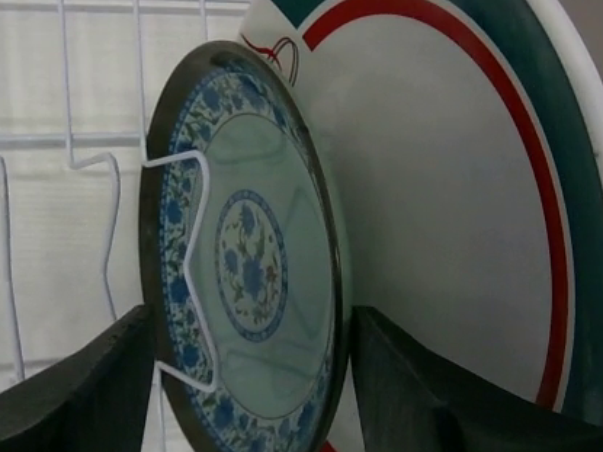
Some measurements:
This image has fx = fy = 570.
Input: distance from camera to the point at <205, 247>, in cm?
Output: 20.4
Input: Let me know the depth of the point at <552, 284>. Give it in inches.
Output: 4.3
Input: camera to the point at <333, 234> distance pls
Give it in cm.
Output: 14.1
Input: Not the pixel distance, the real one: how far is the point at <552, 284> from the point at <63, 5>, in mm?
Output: 235
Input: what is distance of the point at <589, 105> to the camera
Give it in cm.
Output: 9.8
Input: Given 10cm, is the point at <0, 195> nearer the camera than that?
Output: No.
